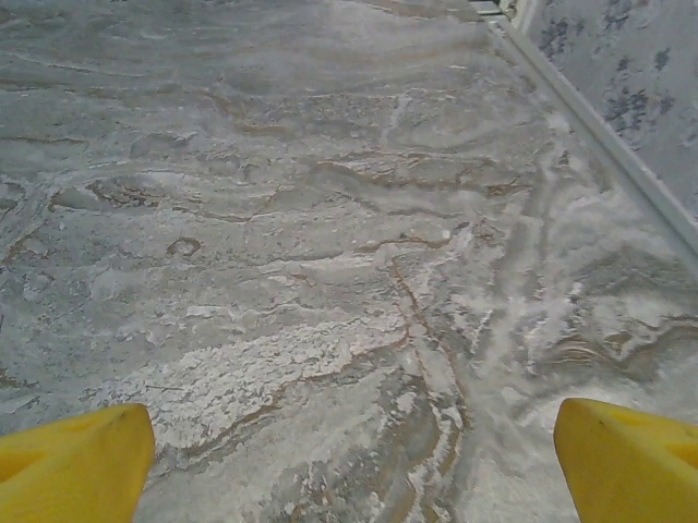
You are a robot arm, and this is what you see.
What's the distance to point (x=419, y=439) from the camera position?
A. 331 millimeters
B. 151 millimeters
B.
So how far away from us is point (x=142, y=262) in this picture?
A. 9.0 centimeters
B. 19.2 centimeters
B.
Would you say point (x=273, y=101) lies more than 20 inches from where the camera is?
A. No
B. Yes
A.
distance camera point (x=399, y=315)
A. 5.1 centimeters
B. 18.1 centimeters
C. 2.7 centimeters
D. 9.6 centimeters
B.
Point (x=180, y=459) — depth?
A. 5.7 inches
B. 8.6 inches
A.
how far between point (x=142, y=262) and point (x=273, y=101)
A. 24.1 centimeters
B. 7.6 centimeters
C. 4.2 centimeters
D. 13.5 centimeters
D.
